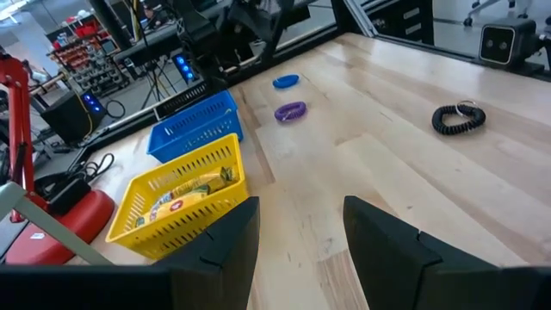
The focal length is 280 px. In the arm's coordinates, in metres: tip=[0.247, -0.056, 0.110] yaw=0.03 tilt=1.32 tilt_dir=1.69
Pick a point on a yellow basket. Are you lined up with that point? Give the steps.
Yellow basket: at (153, 239)
Going straight down, the gripper lands: below the picture
Offset right in the picture ≈ -0.185 m
Offset up in the picture ≈ 0.107 m
Picture right, in the arm's axes = (cos(yaw), sin(yaw)) = (cos(0.03), sin(0.03)) = (1.000, 0.030)
Picture up, in the arm's axes = (-sin(yaw), cos(yaw)) = (-0.030, 1.000)
Move = offset right × picture right + offset up × picture up = -0.185 × (1.000, 0.030) + 0.107 × (-0.030, 1.000) = (-0.188, 0.101) m
Target = tip + move = (0.247, -0.056) + (-0.188, 0.101) = (0.059, 0.045) m
Distance to move = √((-0.188)² + 0.101²) = 0.213 m
Lined up (within 0.02 m)? 0.213 ≥ 0.02, so no
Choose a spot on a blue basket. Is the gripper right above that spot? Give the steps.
Blue basket: at (215, 124)
Going straight down, the gripper lands: below the picture
Offset right in the picture ≈ -0.141 m
Offset up in the picture ≈ 0.294 m
Picture right, in the arm's axes = (cos(yaw), sin(yaw)) = (cos(0.03), sin(0.03)) = (1.000, 0.030)
Picture up, in the arm's axes = (-sin(yaw), cos(yaw)) = (-0.030, 1.000)
Move = offset right × picture right + offset up × picture up = -0.141 × (1.000, 0.030) + 0.294 × (-0.030, 1.000) = (-0.150, 0.290) m
Target = tip + move = (0.247, -0.056) + (-0.150, 0.290) = (0.097, 0.234) m
Distance to move = √((-0.150)² + 0.290²) = 0.326 m
Lined up (within 0.02 m)? 0.326 ≥ 0.02, so no
